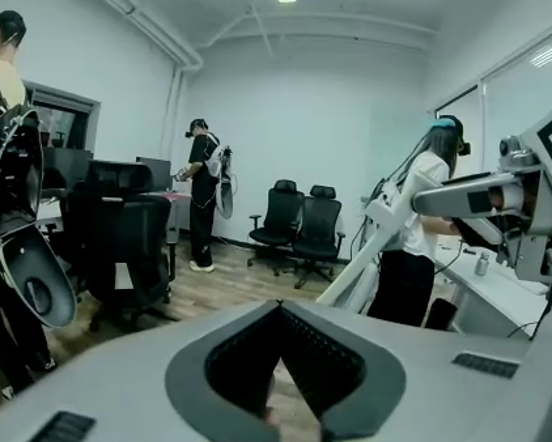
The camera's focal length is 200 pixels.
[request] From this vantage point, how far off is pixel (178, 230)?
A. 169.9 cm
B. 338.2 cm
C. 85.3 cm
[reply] B
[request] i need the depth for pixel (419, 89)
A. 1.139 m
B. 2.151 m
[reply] B
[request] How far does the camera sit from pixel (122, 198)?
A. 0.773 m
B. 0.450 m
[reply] A
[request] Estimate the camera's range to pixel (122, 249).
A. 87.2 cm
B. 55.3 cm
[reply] A
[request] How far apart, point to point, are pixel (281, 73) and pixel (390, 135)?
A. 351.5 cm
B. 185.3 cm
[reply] B
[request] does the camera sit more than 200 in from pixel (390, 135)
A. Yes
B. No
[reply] B
